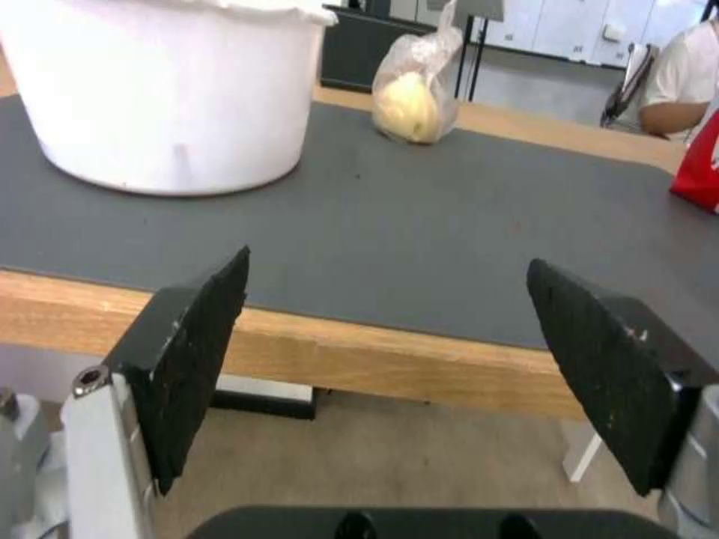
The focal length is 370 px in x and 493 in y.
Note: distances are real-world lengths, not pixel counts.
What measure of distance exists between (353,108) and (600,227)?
33.9 centimetres

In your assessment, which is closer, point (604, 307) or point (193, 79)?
point (604, 307)

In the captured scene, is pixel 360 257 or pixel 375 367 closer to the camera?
pixel 375 367

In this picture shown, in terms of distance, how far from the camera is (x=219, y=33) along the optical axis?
219 millimetres

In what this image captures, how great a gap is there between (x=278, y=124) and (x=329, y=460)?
0.877 m

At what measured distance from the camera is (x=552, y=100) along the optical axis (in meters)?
2.942

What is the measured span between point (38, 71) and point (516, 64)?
3.174 m

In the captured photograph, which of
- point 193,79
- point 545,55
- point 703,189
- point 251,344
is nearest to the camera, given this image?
point 251,344

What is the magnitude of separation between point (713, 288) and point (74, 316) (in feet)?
1.421

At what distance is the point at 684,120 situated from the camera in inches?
63.81

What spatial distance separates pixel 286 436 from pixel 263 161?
0.886 meters

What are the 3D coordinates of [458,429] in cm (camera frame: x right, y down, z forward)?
(32.8, 37.8, 116.7)

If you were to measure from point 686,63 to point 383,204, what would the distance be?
7.282 feet

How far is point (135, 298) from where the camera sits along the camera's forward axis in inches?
7.20

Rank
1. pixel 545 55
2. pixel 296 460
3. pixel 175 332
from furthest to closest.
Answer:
pixel 545 55 → pixel 296 460 → pixel 175 332

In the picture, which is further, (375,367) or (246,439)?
(246,439)

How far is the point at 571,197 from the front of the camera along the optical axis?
38.8 cm

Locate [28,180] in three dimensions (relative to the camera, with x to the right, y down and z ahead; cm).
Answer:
(-21.9, -4.6, 24.3)

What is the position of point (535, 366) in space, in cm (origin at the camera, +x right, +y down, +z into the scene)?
(9.7, 3.8, 19.7)

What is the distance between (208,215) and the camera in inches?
9.78

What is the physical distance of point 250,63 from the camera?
24.0cm

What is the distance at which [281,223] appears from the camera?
0.836 feet

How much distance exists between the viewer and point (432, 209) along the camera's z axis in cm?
31.2
